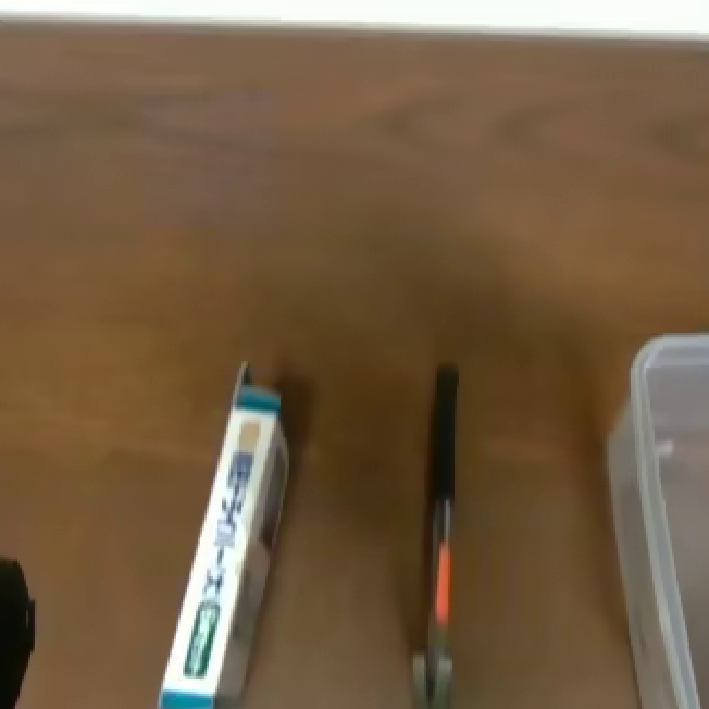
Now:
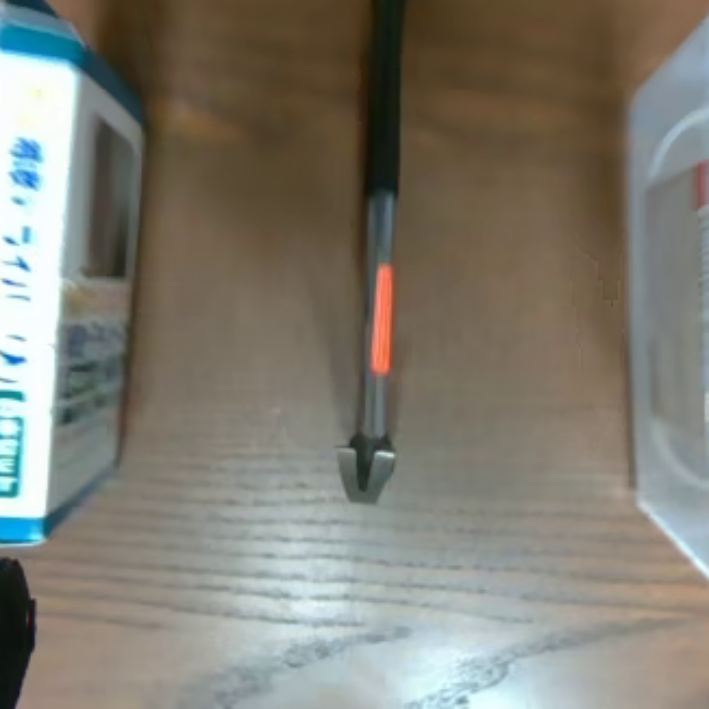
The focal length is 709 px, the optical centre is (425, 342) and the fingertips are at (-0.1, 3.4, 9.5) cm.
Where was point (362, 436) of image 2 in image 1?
[431, 655]
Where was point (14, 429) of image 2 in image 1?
[207, 630]
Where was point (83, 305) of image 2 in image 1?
[254, 559]
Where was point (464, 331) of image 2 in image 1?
[504, 603]
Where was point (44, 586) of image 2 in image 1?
out of view
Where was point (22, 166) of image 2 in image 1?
[240, 467]
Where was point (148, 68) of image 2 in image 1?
[296, 425]
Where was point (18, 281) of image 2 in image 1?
[226, 533]
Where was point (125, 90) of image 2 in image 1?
[286, 435]
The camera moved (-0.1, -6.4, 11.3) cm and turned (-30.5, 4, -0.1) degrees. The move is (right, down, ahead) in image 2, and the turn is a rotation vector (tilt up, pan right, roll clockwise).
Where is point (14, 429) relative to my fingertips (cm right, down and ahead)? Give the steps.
Same point in image 1: (207, 630)
Lens distortion: small
Without the rotation = (207, 630) rotated by (30.5, -4, 0.1) degrees = (167, 239)
Shift in y = 239 - 429 = -190 px
Pixels from centre = 239 - 342 = -103 px
Depth = (focal length × move down - pixels from centre × move ahead) / shift = (709 × (-6.4) - (-103) × 11.3) / (-190) = (-4537.6 - (-1163.9)) / (-190) = -3373.7 / (-190) = 17.8 cm
Right of the camera = (x - centre x) × depth / focal length = (14 - 425) × 17.8 / 709 = -10.3 cm
Down from the camera = (y - centre y) × depth / focal length = (429 - 342) × 17.8 / 709 = 2.2 cm
Offset = (right, down, depth) - fingertips = (-10.3, 2.2, 17.8) - (-0.1, 3.4, 9.5) = (-10.2, -1.2, 8.3) cm
Between the fingers? no
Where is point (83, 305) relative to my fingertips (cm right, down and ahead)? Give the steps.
Same point in image 1: (254, 559)
Lens distortion: small
Without the rotation = (254, 559) rotated by (30.5, -4, 0.1) degrees = (203, 172)
Shift in y = 172 - 305 = -133 px
Pixels from centre = 172 - 342 = -170 px
Depth = (focal length × move down - pixels from centre × move ahead) / shift = (709 × (-6.4) - (-170) × 11.3) / (-133) = (-4537.6 - (-1921)) / (-133) = -2616.6 / (-133) = 19.7 cm
Right of the camera = (x - centre x) × depth / focal length = (83 - 425) × 19.7 / 709 = -9.5 cm
Down from the camera = (y - centre y) × depth / focal length = (305 - 342) × 19.7 / 709 = -1.0 cm
Offset = (right, down, depth) - fingertips = (-9.5, -1.0, 19.7) - (-0.1, 3.4, 9.5) = (-9.4, -4.4, 10.2) cm
Between the fingers? no
